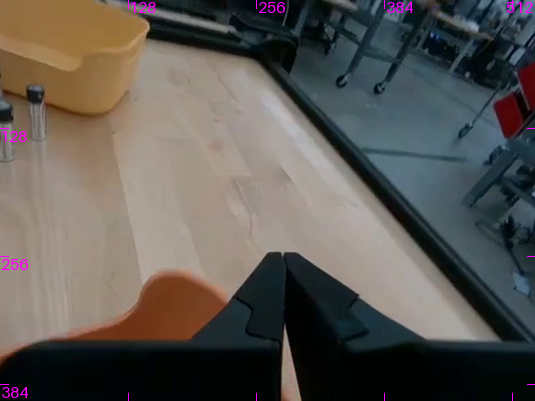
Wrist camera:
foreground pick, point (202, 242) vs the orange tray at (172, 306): the orange tray at (172, 306)
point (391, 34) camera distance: 404.7 cm
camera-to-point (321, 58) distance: 380.3 cm
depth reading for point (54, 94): 34.3 cm
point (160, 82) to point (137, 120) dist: 11.9 cm
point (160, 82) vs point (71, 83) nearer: point (71, 83)
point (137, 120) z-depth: 39.2 cm
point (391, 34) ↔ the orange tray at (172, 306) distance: 453.6 cm
